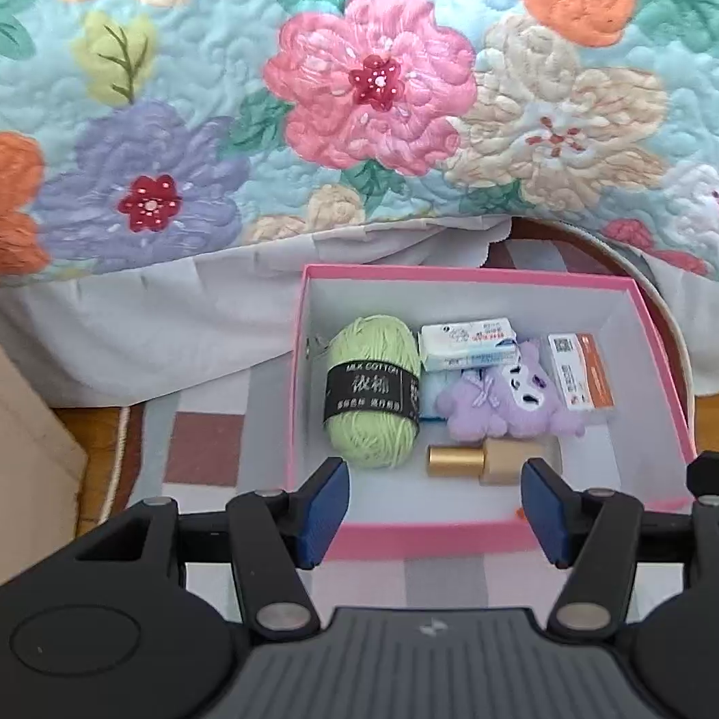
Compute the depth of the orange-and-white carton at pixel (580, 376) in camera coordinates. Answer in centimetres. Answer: It's 40 centimetres away.
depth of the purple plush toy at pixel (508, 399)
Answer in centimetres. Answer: Roughly 36 centimetres from the viewpoint.
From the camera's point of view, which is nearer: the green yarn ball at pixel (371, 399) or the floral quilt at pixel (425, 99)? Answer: The floral quilt sits closer.
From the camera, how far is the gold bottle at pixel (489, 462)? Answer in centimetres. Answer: Maybe 35 centimetres.
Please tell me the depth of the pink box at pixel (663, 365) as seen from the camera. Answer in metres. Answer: About 0.34 metres from the camera.
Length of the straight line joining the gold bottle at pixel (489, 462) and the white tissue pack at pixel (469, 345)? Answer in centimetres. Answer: Just about 9 centimetres.
